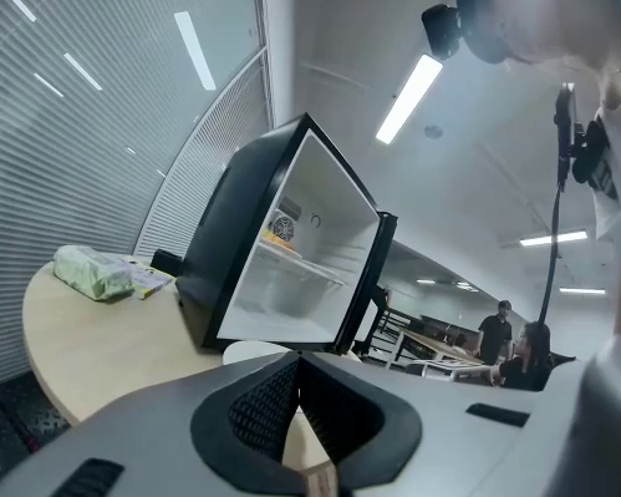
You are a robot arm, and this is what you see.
The camera sees pixel 215,297 at a depth of 0.9 feet.
The vector from pixel 293,213 to pixel 203,145 has a length of 3.0 feet.
Of pixel 427,310 and pixel 293,213, nearest the camera position is pixel 293,213.
Of pixel 457,188 and pixel 423,330, the one in front from the camera's view is pixel 457,188.
Relative to the camera, pixel 428,308 sits at a depth of 14.3 feet.
The actual distance between pixel 215,297 and pixel 428,308 is close to 17.8 feet.
